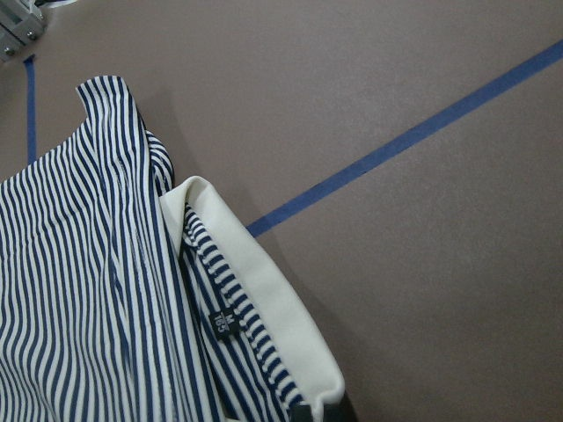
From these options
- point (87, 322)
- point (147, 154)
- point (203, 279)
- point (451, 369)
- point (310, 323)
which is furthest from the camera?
point (147, 154)

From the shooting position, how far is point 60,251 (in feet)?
0.905

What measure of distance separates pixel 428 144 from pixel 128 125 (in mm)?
205

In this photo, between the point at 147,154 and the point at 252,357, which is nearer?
the point at 252,357

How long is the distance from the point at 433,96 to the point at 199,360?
0.189m

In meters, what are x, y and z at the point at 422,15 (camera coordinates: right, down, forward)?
(0.090, -0.125, 0.262)

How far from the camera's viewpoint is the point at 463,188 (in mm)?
200

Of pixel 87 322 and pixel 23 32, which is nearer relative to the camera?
pixel 87 322

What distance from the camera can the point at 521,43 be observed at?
0.225 meters

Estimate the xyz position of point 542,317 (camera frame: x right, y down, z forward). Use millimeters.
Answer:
(105, 44, 164)

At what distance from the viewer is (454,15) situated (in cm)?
25.2

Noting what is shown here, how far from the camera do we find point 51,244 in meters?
0.281

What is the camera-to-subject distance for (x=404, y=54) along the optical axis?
0.830ft

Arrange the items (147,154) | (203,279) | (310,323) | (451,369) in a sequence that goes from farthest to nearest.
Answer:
(147,154)
(203,279)
(310,323)
(451,369)

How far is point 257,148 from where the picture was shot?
0.265 metres

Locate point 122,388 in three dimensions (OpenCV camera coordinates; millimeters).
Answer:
(-84, 93, 212)

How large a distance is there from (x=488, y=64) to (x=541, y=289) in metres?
0.128

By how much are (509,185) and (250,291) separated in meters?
0.135

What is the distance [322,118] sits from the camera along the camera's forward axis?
0.837 feet

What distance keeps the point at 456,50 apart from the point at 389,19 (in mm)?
56

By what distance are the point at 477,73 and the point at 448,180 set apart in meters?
0.070

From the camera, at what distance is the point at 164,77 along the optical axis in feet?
1.119
